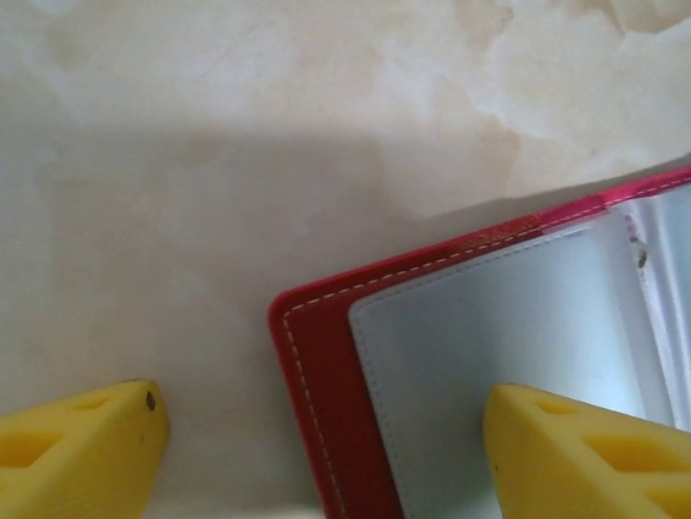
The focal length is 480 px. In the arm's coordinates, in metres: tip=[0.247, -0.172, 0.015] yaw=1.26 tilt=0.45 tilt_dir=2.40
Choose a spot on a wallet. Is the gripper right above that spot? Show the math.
Wallet: pixel (582, 299)
Spot straight below the gripper: (322, 405)
Offset right in the image ≈ 0.057 m
Offset up in the image ≈ 0.019 m
Image right, in the arm's axes = (cos(yaw), sin(yaw)) = (cos(1.26), sin(1.26)) = (0.306, 0.952)
Image up, in the arm's axes = (-sin(yaw), cos(yaw)) = (-0.952, 0.306)
Move = offset right × image right + offset up × image up = 0.057 × (0.306, 0.952) + 0.019 × (-0.952, 0.306) = (-0.001, 0.060) m
New position = tip + move = (0.247, -0.172) + (-0.001, 0.060) = (0.246, -0.112) m
Distance to move = √((-0.001)² + 0.060²) = 0.060 m
Lined up (within 0.02 m)? 0.060 ≥ 0.02, so no
